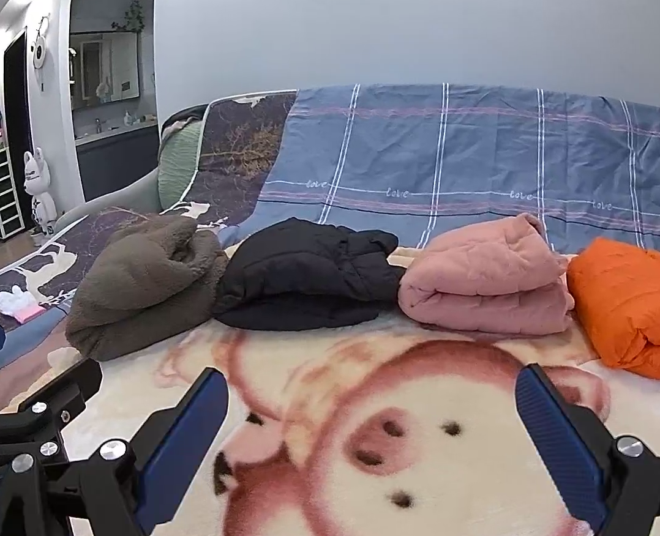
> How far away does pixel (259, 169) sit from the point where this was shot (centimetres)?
132.2 centimetres
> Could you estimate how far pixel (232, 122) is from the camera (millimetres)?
1377 millimetres
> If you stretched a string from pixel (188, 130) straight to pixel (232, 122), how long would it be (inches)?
9.5 inches
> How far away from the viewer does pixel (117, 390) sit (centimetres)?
40.1 centimetres
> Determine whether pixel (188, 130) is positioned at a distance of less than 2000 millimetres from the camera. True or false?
true
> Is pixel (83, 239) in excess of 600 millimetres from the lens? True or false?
true
